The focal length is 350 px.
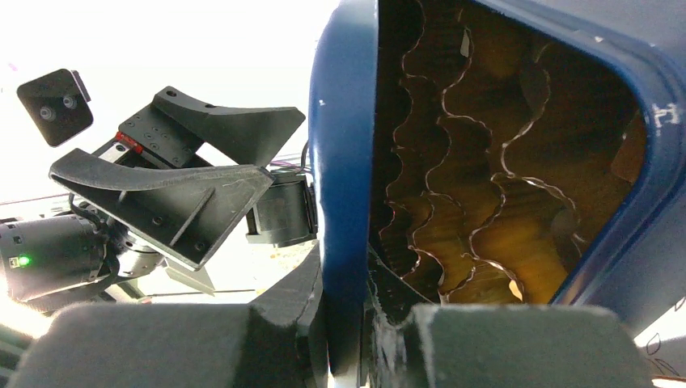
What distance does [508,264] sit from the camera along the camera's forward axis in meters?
0.15

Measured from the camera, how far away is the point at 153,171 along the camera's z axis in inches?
7.98

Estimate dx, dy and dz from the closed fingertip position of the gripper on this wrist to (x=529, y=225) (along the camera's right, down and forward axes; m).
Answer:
(0.082, -0.006, 0.006)

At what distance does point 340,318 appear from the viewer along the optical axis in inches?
3.39

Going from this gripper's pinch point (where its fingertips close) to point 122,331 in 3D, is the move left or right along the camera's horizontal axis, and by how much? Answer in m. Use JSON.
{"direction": "left", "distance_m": 0.020}

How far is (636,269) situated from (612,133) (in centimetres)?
5.5

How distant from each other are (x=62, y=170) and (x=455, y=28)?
23.0cm

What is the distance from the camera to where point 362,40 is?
0.07 m

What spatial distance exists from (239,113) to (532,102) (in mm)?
201

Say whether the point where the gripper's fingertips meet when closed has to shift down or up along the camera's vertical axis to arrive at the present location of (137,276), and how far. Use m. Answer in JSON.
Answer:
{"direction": "down", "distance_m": 0.052}

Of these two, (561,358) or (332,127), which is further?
(332,127)

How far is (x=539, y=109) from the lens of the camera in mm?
124

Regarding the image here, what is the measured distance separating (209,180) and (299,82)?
495 mm

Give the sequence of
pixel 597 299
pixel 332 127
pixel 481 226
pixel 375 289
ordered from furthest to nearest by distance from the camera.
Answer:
pixel 481 226 > pixel 597 299 > pixel 375 289 > pixel 332 127

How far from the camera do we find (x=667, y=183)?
0.08 m

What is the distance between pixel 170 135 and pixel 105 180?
0.08 metres

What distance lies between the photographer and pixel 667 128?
0.239 feet

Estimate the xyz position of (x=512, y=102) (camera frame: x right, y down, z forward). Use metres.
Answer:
(0.078, -0.045, 0.163)

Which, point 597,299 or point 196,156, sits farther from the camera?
point 196,156

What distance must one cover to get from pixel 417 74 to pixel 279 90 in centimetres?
50.0

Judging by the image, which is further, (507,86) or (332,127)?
(507,86)

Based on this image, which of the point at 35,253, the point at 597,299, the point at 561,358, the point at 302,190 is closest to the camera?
the point at 561,358

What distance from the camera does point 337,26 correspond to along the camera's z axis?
69 mm

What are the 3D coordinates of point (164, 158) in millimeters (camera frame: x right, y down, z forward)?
(-133, -29, 255)

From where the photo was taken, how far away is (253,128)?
27.4 centimetres

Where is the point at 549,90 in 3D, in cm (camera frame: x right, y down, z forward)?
(7.0, -3.7, 12.0)

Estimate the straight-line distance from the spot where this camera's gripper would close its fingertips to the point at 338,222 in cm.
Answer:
7.7
